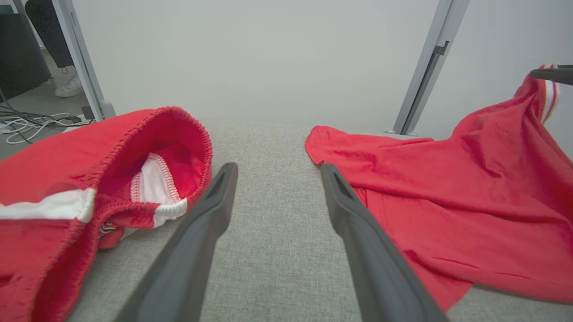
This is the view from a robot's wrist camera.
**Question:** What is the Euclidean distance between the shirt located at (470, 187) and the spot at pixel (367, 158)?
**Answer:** 11.8 cm

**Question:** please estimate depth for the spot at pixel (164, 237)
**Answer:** 19.0 cm

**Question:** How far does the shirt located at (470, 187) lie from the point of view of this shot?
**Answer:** 24.7 cm

